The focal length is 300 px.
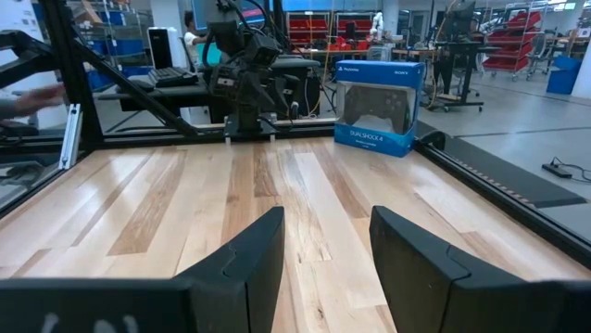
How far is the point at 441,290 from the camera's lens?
0.06 metres

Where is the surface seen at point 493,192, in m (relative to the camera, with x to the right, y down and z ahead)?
(0.321, 0.042, 0.480)

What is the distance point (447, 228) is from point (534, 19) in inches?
210.64

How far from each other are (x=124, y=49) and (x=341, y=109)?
3.85 metres

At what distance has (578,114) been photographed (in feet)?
11.17

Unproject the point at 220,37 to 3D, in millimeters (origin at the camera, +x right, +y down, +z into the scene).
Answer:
(-141, -244, 566)

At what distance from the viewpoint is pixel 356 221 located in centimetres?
44.2

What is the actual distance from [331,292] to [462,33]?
13.812 ft

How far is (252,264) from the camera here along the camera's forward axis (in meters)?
0.07

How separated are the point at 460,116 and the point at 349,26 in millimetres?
1827

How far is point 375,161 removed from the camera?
652mm

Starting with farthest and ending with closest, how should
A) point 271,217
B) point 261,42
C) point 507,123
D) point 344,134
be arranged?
1. point 507,123
2. point 344,134
3. point 261,42
4. point 271,217

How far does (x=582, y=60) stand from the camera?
4013mm

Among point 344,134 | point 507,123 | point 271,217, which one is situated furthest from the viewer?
point 507,123

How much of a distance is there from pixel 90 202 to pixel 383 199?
0.49 meters

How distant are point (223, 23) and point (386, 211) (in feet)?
1.85

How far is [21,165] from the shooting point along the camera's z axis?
0.66m

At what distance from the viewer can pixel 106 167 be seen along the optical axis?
0.63 meters

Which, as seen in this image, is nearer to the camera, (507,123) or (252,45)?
(252,45)

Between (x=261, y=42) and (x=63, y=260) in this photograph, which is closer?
(x=63, y=260)

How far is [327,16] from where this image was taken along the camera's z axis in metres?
4.15

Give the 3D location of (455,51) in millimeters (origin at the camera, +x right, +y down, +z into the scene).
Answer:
(1917, -1377, 3560)

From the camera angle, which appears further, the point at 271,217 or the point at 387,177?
the point at 387,177
